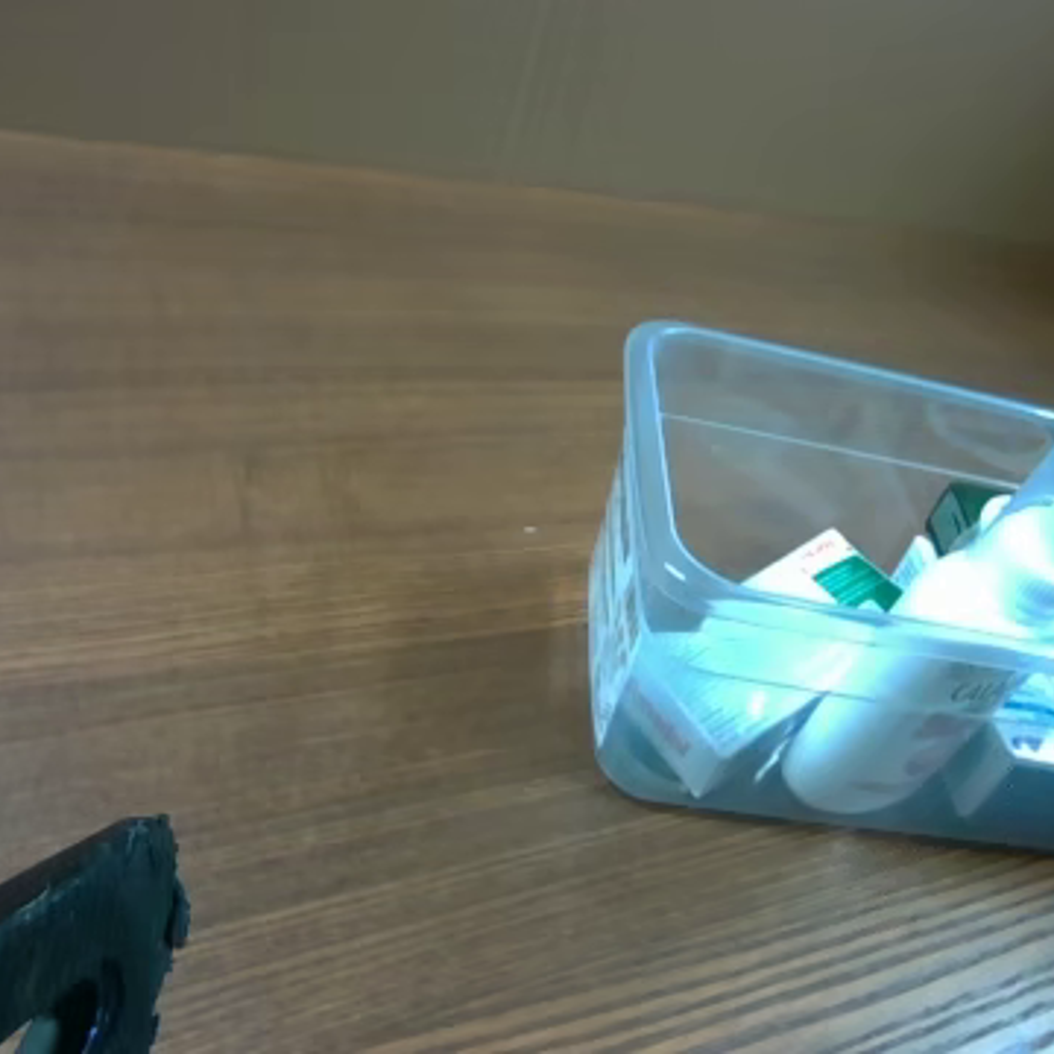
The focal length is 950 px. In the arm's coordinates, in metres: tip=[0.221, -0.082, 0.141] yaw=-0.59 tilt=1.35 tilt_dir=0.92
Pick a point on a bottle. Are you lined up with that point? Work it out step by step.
Bottle: pixel (993, 589)
Spot straight below the gripper: below the image
Error right in the image: about 0.117 m
Error up in the image: about 0.140 m
Image right, in the arm's axes = (cos(yaw), sin(yaw)) = (cos(-0.59), sin(-0.59)) = (0.831, -0.556)
Image up, in the arm's axes = (-sin(yaw), cos(yaw)) = (0.556, 0.831)
Move = error right * image right + error up * image up = 0.117 * (0.831, -0.556) + 0.140 * (0.556, 0.831) = (0.175, 0.051) m
New position = tip + move = (0.221, -0.082) + (0.175, 0.051) = (0.396, -0.031) m
Length of the move = sqrt(0.175^2 + 0.051^2) = 0.182 m
Lined up (within 0.02 m)? 0.182 >= 0.02, so no
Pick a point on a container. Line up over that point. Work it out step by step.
Container: pixel (671, 557)
Spot straight below the gripper: below the image
Error right in the image: about 0.024 m
Error up in the image: about 0.123 m
Image right, in the arm's axes = (cos(yaw), sin(yaw)) = (cos(-0.59), sin(-0.59)) = (0.831, -0.556)
Image up, in the arm's axes = (-sin(yaw), cos(yaw)) = (0.556, 0.831)
Move = error right * image right + error up * image up = 0.024 * (0.831, -0.556) + 0.123 * (0.556, 0.831) = (0.088, 0.089) m
New position = tip + move = (0.221, -0.082) + (0.088, 0.089) = (0.309, 0.007) m
Length of the move = sqrt(0.088^2 + 0.089^2) = 0.125 m
Lined up already (within 0.02 m)? 0.125 >= 0.02, so no
